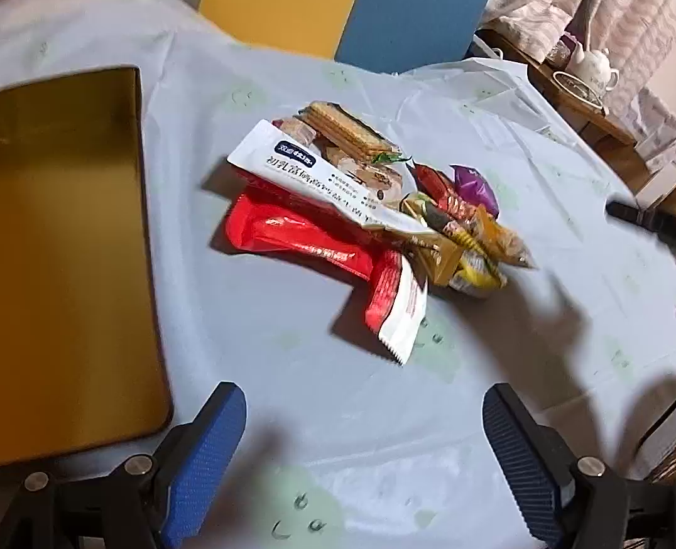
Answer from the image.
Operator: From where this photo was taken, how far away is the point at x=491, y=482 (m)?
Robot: 0.208 meters.
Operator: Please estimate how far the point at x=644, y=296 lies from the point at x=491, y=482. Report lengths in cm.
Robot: 42.0 centimeters.
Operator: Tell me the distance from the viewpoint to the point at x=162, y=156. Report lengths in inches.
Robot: 10.6 inches.
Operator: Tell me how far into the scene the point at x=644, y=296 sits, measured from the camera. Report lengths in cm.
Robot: 42.7 centimeters.
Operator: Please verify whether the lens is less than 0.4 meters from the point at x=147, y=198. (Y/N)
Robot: Y.
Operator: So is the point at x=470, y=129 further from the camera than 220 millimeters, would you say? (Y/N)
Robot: Y.
